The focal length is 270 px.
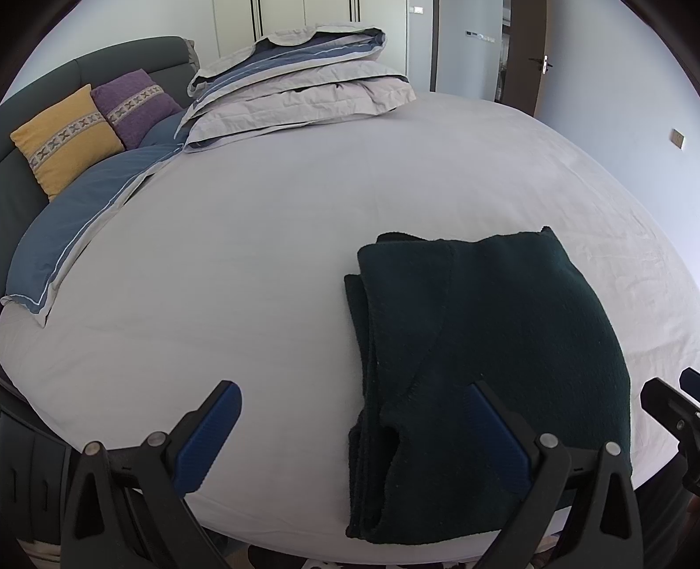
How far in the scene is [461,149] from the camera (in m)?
0.485

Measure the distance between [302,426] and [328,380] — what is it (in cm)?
3.6

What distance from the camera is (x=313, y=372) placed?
17.4cm

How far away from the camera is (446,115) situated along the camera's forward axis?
739 millimetres

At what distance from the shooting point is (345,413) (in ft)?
0.509

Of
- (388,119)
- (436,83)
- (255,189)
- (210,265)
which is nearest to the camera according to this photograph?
(210,265)

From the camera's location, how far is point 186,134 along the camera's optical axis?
2.121 ft

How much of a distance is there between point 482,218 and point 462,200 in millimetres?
44

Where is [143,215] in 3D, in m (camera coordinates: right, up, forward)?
(-0.366, 0.130, 0.367)

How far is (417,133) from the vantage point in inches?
21.94

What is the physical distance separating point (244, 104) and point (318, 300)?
0.731m

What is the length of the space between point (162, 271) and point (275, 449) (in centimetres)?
23.1

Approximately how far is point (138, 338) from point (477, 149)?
2.155 feet

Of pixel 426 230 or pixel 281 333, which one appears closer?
pixel 281 333

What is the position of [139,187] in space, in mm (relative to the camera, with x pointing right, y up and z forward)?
(-536, 260, 504)

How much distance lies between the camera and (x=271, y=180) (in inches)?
14.96

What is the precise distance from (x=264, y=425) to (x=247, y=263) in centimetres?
15.4

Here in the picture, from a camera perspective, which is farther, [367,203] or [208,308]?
[367,203]

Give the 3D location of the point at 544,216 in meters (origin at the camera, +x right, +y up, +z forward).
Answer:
(0.277, 0.102, 0.304)

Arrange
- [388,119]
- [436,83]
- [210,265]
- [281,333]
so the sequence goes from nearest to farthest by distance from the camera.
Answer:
[281,333], [210,265], [388,119], [436,83]

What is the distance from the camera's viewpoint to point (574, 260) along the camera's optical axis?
250 millimetres

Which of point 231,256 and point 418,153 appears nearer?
point 231,256

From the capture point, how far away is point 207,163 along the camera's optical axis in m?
0.513
